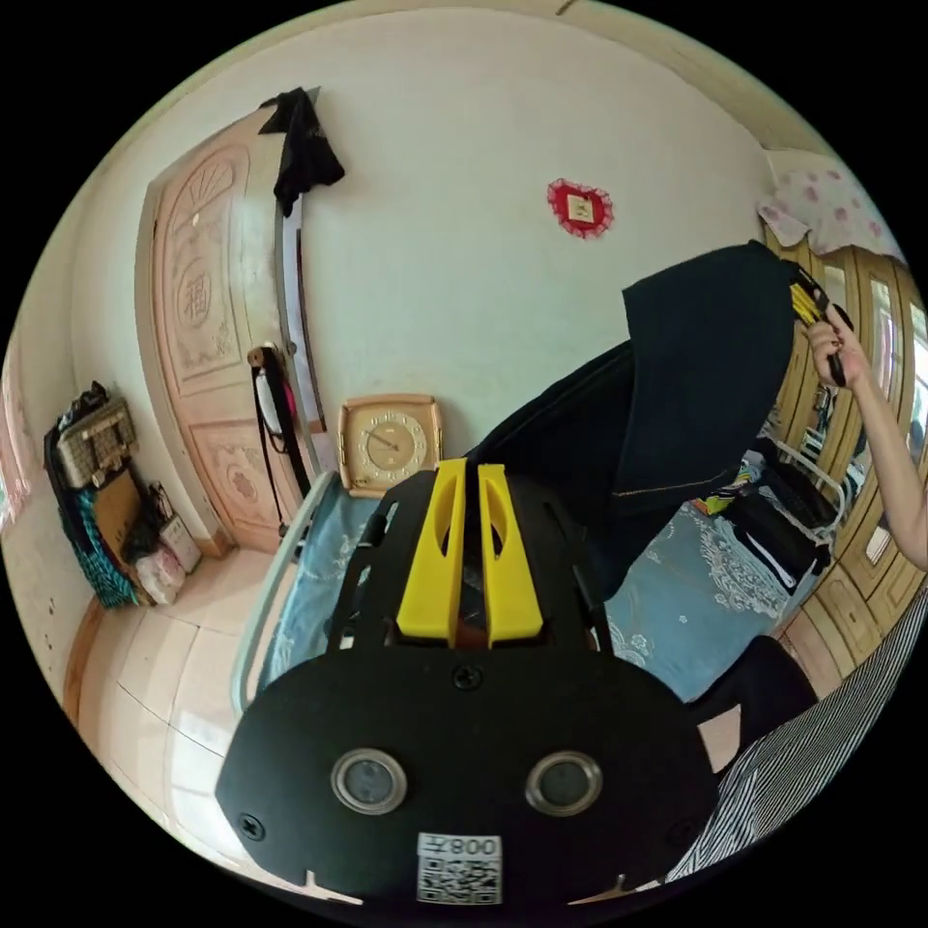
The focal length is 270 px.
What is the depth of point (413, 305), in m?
0.96
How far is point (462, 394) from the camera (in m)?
1.24
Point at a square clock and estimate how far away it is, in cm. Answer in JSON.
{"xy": [390, 445], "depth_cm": 121.4}
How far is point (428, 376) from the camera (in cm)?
116.3
